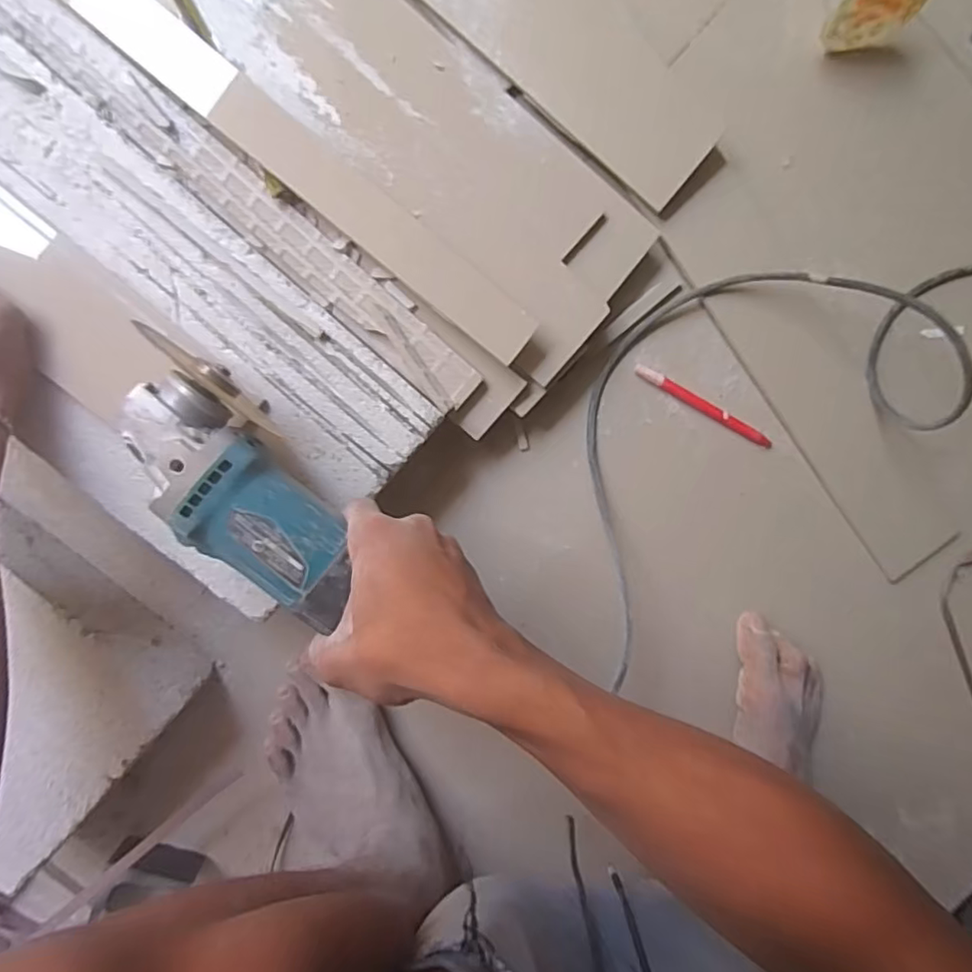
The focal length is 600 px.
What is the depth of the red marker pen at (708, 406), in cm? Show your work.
Opposite edges: (635, 367), (771, 446)
Real size across the view ≈ 13.2 cm
Apparent size = sqrt((771 - 635)^2 + (446 - 367)^2) = 157 px
Depth = focal length * real size / apparent size = 600 * 13.2 / 157 = 50.4 cm
